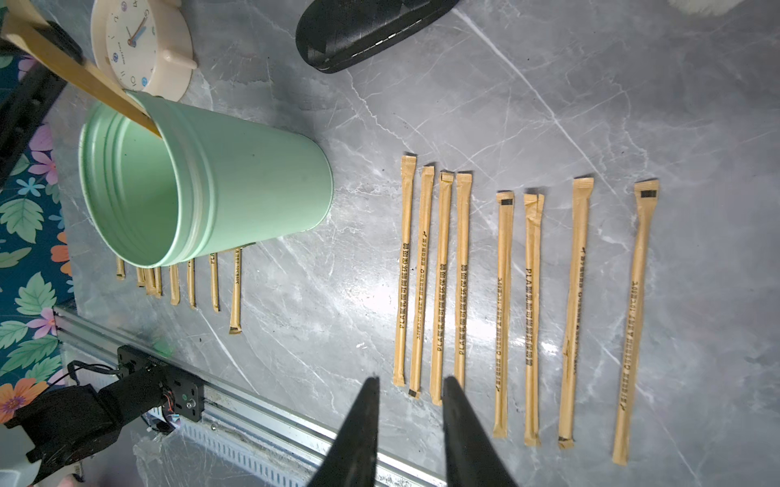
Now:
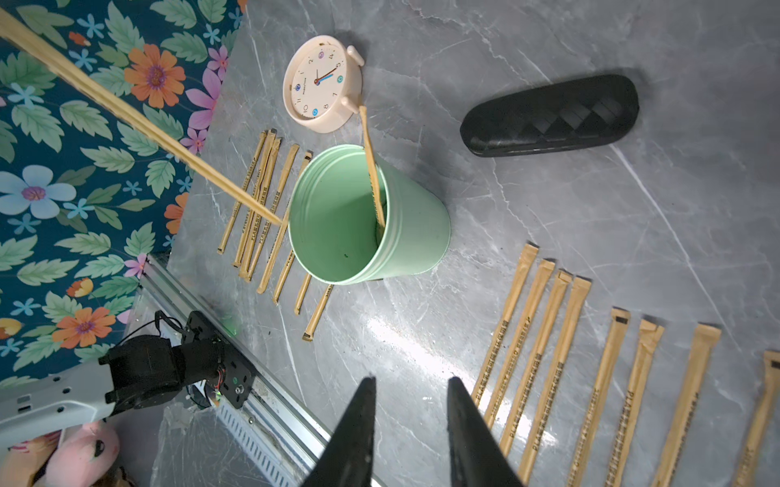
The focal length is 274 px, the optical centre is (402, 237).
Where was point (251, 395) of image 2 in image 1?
[206, 404]
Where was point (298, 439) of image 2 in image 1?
[262, 426]
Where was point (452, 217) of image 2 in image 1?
[328, 153]
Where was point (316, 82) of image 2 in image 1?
[131, 43]
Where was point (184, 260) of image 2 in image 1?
[91, 300]
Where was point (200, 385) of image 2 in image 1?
[157, 413]
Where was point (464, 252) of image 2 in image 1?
[350, 187]
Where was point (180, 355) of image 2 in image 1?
[108, 396]
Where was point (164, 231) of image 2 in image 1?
[62, 277]
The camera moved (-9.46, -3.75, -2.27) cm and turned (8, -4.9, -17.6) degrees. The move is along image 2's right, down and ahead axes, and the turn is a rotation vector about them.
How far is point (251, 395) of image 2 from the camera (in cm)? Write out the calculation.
Same point in image 1: (206, 404)
Lens distortion: small, but non-square pixels can throw off triangulation
Depth by eye ≈ 46.1 cm
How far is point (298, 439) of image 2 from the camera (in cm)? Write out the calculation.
Same point in image 1: (262, 426)
Lens distortion: small, but non-square pixels can throw off triangulation
Depth by eye ≈ 41.3 cm
